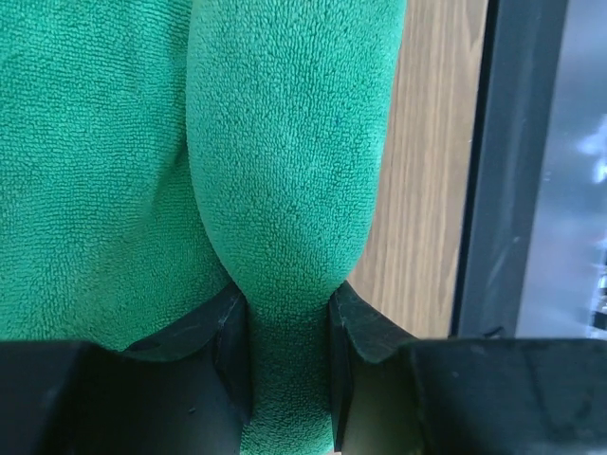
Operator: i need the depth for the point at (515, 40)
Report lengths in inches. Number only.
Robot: 11.0
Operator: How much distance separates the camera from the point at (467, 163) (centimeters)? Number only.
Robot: 26.7
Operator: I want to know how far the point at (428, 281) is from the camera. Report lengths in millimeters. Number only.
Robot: 260
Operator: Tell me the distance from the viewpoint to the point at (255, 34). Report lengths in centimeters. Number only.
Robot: 9.6
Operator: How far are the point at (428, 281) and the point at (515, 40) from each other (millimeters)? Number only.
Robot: 196
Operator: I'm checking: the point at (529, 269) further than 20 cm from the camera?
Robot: yes
